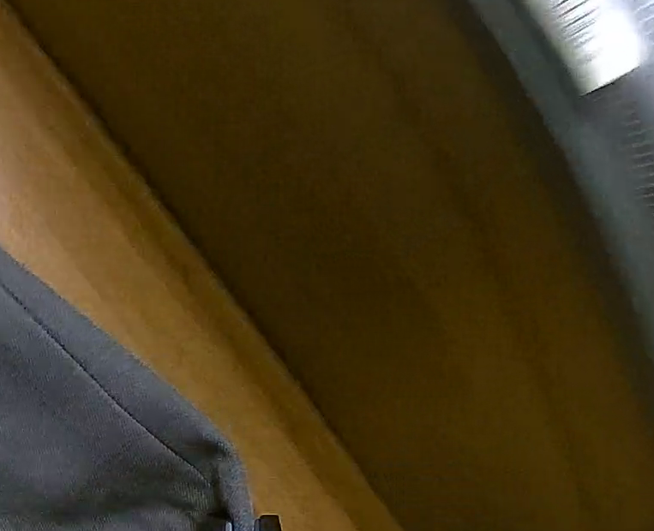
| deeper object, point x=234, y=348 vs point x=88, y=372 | Point x=234, y=348 |
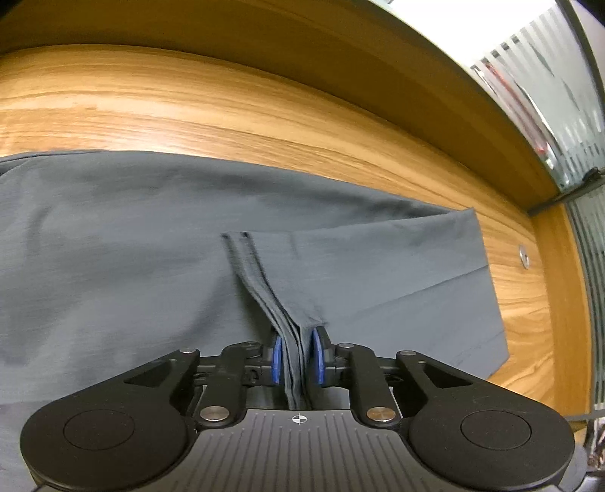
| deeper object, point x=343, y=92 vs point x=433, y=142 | Point x=433, y=142 |
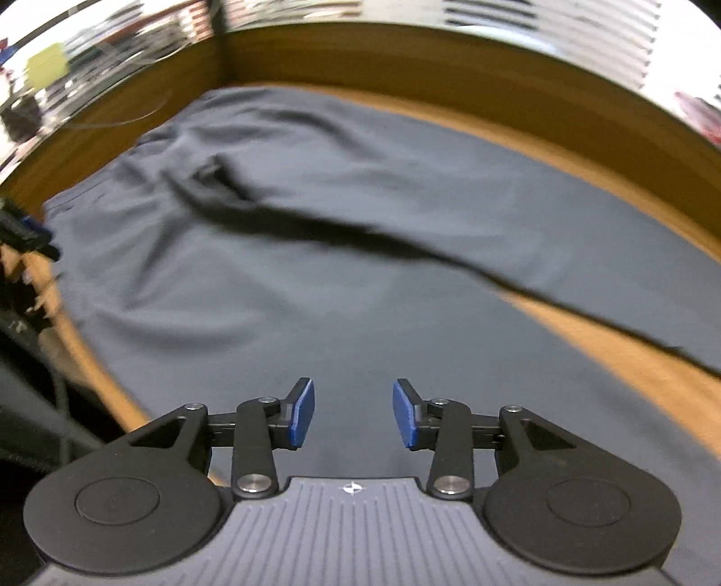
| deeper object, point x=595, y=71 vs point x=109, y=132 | Point x=109, y=132 |
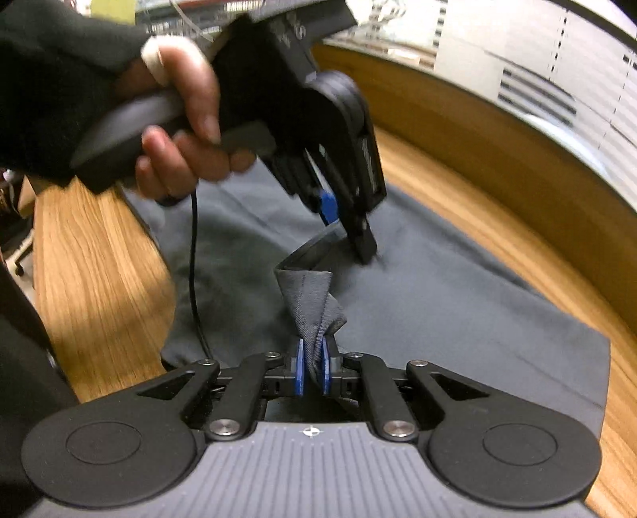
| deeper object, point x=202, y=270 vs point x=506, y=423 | Point x=202, y=270 |
